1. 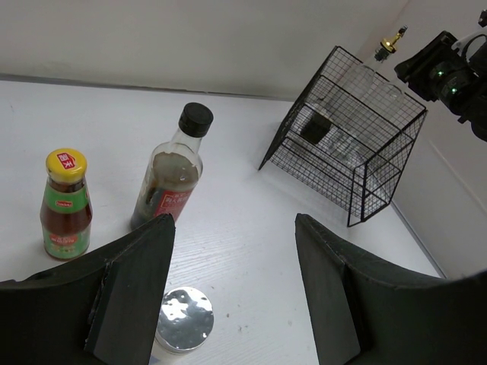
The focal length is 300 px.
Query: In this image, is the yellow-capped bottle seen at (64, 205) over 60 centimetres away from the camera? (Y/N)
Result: N
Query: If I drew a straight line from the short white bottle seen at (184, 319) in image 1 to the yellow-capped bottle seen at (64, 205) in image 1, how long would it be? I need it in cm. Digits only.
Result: 16.5
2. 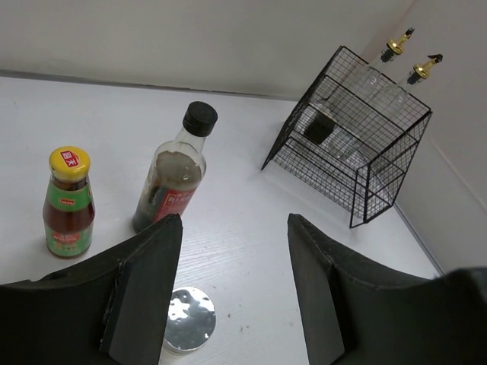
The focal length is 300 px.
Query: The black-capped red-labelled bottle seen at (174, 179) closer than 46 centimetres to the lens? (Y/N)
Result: Y
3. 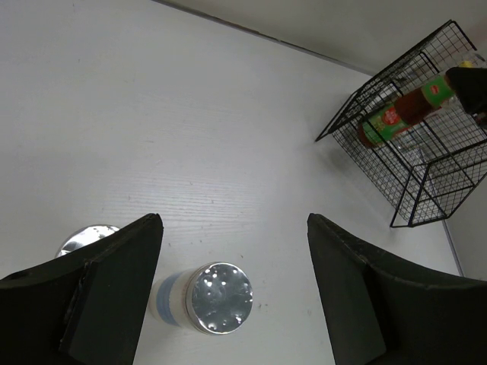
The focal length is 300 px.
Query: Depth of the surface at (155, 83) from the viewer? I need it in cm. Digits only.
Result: 45.6
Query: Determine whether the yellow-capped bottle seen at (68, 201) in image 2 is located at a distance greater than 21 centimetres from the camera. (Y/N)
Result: Y
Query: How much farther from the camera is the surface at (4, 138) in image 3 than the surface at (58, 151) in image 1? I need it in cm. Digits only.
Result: 6.4
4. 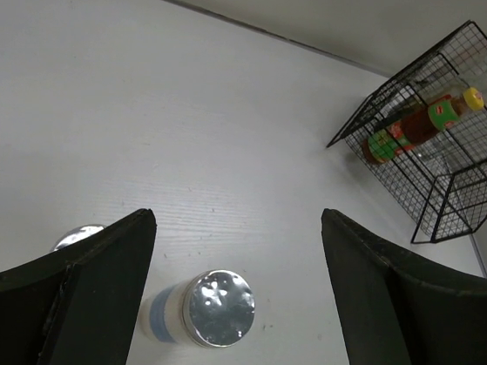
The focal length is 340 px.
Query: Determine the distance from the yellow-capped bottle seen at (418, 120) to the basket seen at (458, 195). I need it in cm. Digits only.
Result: 26.0
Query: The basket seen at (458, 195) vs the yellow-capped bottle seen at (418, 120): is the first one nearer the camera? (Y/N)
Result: N
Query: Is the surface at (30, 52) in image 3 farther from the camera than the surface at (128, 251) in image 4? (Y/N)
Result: Y
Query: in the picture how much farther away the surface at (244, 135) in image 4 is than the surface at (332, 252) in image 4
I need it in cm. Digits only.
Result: 40.4
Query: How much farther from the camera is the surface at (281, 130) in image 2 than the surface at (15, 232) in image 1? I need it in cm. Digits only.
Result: 32.9
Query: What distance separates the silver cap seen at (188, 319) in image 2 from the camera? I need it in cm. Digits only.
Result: 27.2
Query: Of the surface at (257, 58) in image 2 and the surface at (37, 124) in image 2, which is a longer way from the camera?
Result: surface at (257, 58) in image 2
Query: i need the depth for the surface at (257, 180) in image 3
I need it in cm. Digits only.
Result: 49.1
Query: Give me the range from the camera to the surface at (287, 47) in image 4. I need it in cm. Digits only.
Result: 67.5
